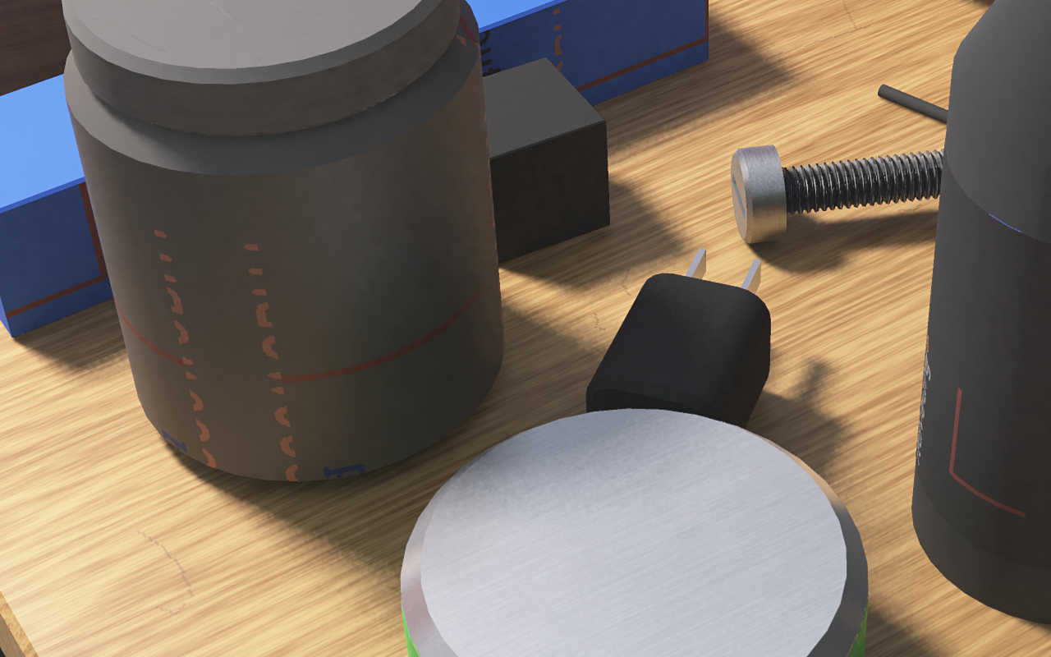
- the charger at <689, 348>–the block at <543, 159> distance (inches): 3.1
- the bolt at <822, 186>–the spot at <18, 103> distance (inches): 7.6
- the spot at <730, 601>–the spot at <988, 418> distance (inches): 2.3
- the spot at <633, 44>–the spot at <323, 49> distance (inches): 6.9
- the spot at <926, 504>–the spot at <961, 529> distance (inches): 0.5
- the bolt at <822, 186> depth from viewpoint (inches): 19.2
